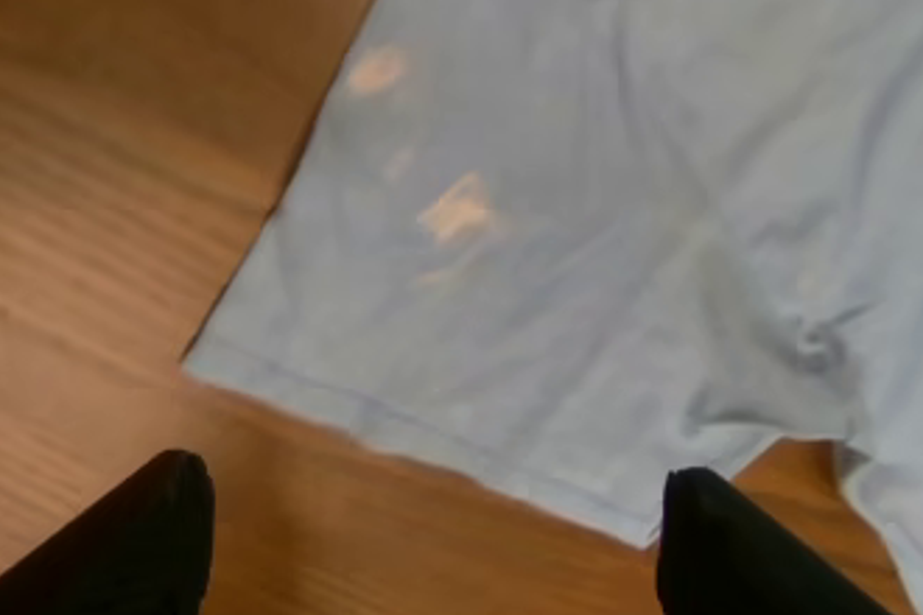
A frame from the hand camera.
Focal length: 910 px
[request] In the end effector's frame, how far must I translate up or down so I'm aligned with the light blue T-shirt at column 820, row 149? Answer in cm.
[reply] It's 5.3 cm down.
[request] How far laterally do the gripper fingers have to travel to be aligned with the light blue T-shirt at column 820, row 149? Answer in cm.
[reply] 12.7 cm to the right, roughly.
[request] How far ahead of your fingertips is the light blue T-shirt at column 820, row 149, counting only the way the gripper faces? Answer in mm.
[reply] Still 207 mm.
